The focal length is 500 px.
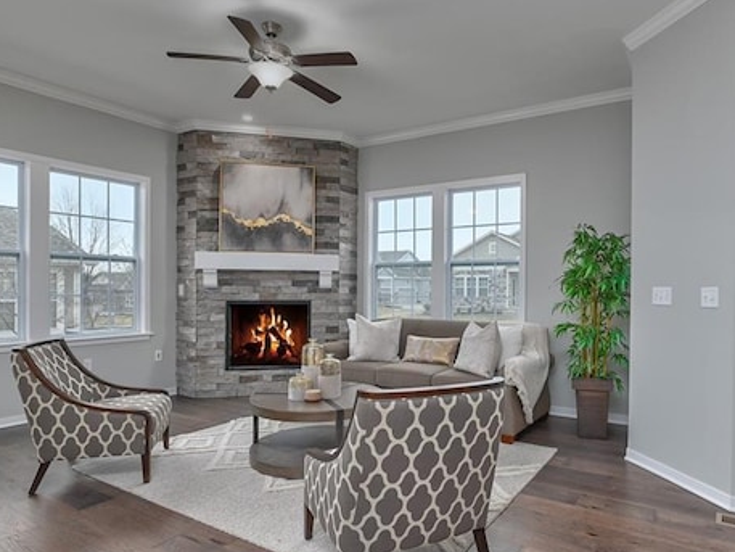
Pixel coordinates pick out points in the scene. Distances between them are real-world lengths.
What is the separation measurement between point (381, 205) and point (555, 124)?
90.5 inches

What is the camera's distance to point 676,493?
2881 mm

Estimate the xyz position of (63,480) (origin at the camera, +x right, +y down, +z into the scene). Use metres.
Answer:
(-1.94, 1.32, 3.41)

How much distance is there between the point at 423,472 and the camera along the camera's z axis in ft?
6.37

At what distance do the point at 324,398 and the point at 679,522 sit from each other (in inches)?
88.2

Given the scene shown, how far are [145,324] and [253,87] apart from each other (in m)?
3.12

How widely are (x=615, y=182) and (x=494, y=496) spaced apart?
3.15 meters

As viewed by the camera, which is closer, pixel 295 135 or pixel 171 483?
pixel 171 483

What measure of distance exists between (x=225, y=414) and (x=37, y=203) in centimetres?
263

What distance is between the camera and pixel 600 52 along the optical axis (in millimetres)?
3778

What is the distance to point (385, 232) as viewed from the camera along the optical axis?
6.24 metres

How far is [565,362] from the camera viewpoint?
4731 mm

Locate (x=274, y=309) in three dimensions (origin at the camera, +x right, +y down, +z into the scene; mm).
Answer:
(-1079, 404, 6036)

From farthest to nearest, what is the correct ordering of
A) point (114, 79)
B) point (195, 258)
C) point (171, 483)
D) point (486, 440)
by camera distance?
point (195, 258) → point (114, 79) → point (171, 483) → point (486, 440)

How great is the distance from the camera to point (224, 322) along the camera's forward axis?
5846 mm

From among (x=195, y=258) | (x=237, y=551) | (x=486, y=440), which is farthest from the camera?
(x=195, y=258)

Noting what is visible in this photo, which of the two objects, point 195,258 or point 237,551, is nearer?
point 237,551

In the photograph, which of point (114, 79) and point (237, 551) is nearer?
point (237, 551)

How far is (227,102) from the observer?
5236 millimetres

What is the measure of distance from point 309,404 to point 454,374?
5.15 feet

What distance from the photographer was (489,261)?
5.37m

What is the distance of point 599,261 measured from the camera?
13.5 feet

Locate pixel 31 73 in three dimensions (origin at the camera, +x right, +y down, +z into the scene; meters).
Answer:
(-2.91, -1.77, 4.73)
